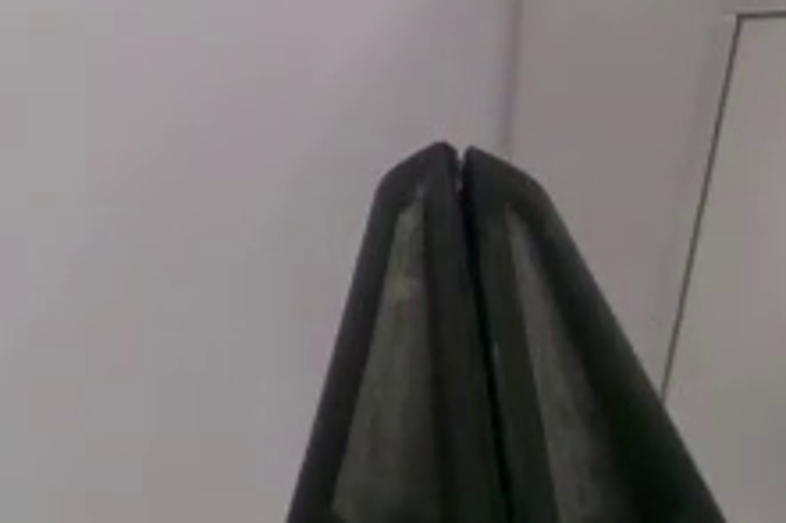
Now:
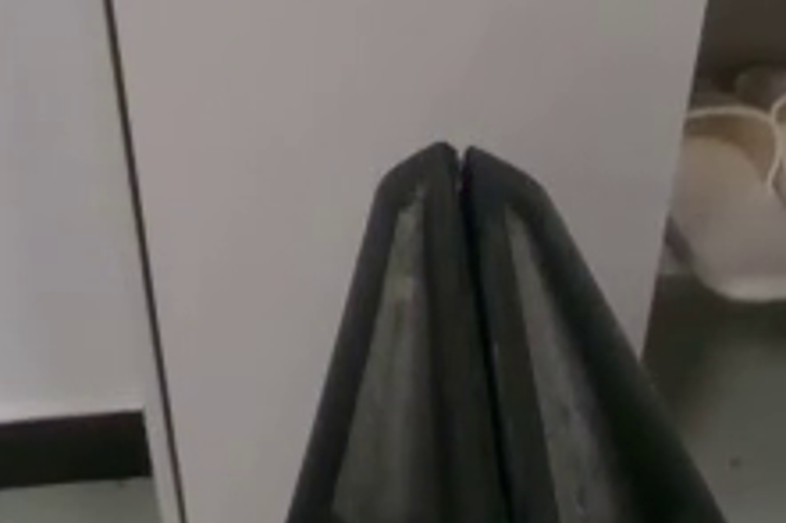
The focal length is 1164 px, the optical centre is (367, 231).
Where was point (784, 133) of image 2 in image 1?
out of view
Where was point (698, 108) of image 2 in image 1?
out of view
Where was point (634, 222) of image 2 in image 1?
out of view
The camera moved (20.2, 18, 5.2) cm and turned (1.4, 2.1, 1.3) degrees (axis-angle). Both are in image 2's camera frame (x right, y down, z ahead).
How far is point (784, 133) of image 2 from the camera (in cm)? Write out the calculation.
Match in image 1: out of view, so can't triangulate
Depth ≈ 69.3 cm
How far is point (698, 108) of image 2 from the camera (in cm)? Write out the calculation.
Match in image 1: out of view, so can't triangulate
Depth ≈ 67.7 cm
